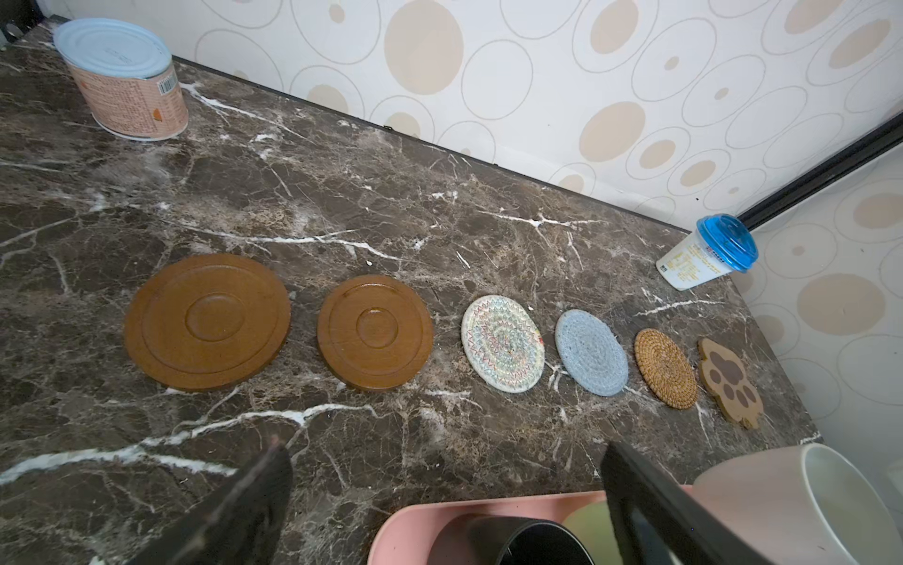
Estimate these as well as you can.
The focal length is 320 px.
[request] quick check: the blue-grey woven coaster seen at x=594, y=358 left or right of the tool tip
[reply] right
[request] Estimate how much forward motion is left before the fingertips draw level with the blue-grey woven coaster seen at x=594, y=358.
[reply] ~0.25 m
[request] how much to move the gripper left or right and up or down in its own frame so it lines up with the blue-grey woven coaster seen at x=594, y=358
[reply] 0.18 m to the right, then 0.17 m down
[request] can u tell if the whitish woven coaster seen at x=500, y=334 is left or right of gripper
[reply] right
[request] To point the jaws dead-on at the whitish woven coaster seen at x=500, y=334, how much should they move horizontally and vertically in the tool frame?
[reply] 0.06 m to the right, then 0.12 m down
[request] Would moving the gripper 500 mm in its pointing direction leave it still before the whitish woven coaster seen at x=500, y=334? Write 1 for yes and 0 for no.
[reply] 0
